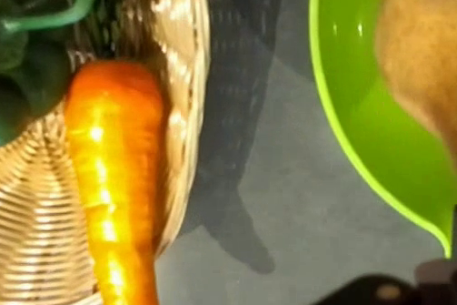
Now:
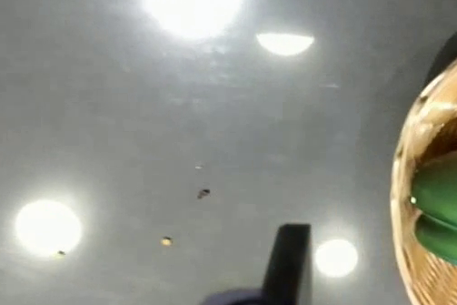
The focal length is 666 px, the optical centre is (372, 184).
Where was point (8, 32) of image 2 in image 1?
out of view
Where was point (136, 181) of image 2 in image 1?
out of view
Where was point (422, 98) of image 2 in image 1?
out of view
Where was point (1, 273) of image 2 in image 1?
out of view
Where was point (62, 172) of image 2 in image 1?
out of view
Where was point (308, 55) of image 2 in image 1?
out of view
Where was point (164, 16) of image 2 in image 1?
out of view
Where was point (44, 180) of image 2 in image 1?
out of view
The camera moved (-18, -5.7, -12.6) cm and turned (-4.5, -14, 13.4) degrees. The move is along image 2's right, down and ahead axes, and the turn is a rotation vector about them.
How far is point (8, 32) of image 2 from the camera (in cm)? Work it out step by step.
In image 1: out of view, so can't triangulate
Depth ~ 39.7 cm
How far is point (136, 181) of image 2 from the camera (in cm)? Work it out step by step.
In image 1: out of view, so can't triangulate
Depth ~ 44.6 cm
